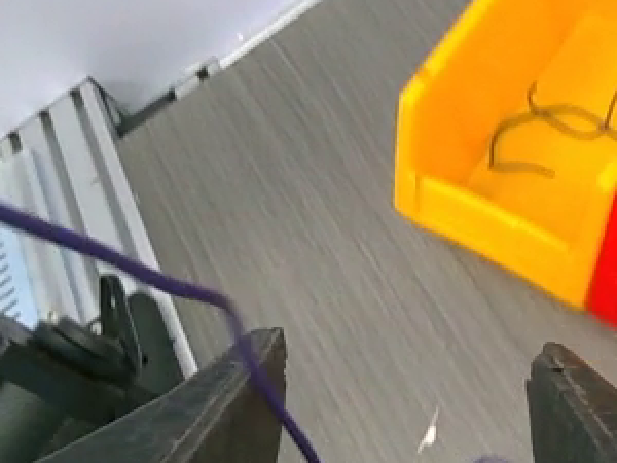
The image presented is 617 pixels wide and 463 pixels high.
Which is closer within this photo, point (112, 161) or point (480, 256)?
point (480, 256)

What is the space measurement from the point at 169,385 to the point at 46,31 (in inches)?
11.44

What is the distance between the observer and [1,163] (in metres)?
0.65

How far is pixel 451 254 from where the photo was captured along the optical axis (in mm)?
432

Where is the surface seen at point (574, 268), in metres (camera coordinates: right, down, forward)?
(0.120, 0.017, 0.350)

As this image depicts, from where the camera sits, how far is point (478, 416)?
383 mm

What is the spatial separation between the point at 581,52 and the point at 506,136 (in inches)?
2.57

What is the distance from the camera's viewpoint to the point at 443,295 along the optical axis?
423 millimetres

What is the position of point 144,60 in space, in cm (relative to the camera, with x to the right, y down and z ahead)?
(-12.4, -13.2, 65.1)

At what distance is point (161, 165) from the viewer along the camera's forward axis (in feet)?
1.87

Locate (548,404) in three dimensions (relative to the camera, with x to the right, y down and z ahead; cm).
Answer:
(3.5, 2.5, 11.4)

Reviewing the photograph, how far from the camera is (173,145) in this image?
574 mm

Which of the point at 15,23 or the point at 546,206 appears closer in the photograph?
the point at 546,206

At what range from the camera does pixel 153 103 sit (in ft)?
2.02

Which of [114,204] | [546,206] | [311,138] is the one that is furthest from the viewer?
[114,204]

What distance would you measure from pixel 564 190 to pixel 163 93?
37.4 centimetres

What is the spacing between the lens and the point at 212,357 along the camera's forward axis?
47.6 centimetres

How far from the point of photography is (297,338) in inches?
17.85

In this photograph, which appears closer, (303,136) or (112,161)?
(303,136)

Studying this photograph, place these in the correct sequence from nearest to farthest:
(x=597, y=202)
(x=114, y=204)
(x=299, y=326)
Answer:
(x=597, y=202) < (x=299, y=326) < (x=114, y=204)

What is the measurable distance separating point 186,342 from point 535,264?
0.22 m

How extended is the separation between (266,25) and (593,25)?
250 mm

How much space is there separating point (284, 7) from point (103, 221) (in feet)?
0.68
